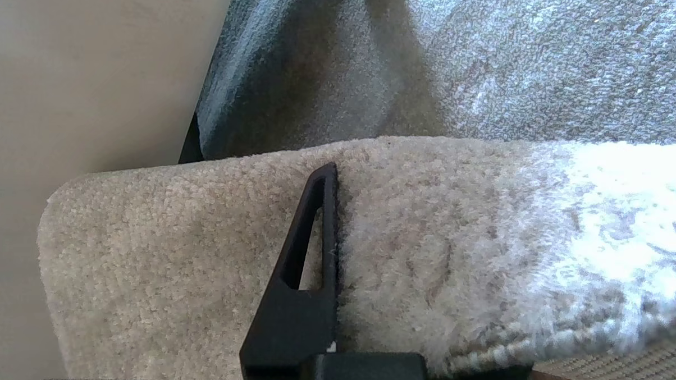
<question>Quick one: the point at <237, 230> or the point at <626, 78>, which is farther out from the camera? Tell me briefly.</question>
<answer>I think the point at <626, 78>.</answer>
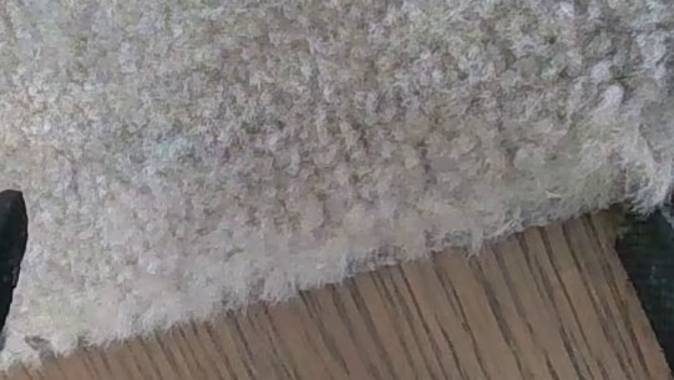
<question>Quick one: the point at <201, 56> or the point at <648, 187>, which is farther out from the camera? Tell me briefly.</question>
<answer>I think the point at <201, 56>.</answer>
